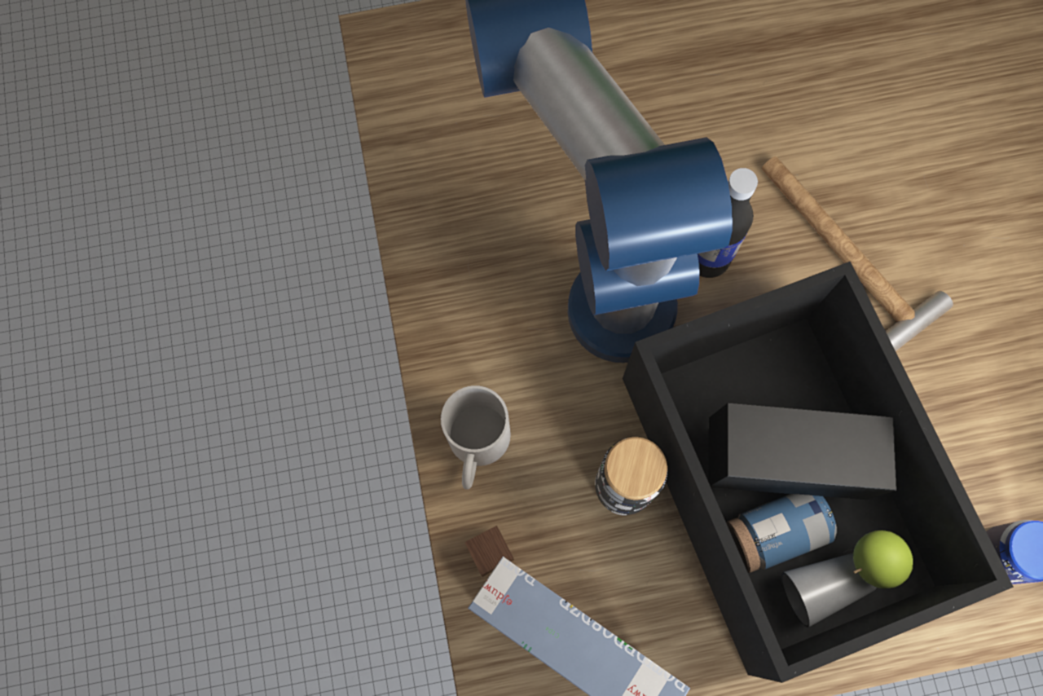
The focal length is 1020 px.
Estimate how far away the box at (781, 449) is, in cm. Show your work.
Physical span ≈ 19.9 cm
Opposite edges: (709, 444), (894, 459)
Span in pixels = √((894 - 709)² + (459 - 444)²) = 186 px
Depth = focal length · physical span / span in pixels = 1020 · 19.9 / 186 = 109.1 cm
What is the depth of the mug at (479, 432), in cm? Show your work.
Physical span ≈ 9.3 cm
Opposite edges: (463, 388), (490, 463)
Span in pixels = √((490 - 463)² + (463 - 388)²) = 80 px
Depth = focal length · physical span / span in pixels = 1020 · 9.3 / 80 = 118.6 cm
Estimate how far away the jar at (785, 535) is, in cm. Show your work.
Physical span ≈ 6.6 cm
Opposite edges: (772, 501), (794, 556)
Span in pixels = √((794 - 772)² + (556 - 501)²) = 59 px
Depth = focal length · physical span / span in pixels = 1020 · 6.6 / 59 = 114.1 cm
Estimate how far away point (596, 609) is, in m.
1.202
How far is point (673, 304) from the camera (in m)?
1.264
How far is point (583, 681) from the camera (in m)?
0.913
